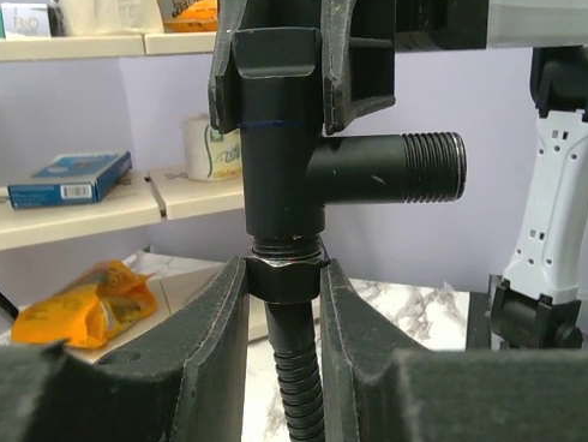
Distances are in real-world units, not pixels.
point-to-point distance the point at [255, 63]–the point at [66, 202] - 22.7 in
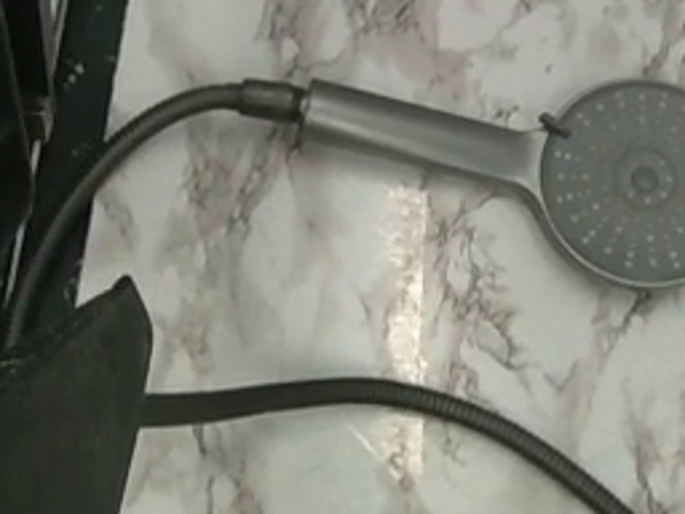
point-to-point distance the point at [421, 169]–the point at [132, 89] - 6.3 in
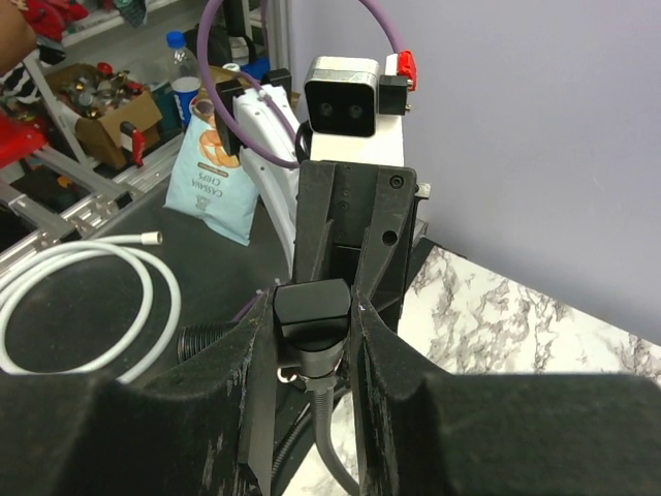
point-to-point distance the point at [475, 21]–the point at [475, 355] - 17.8 in
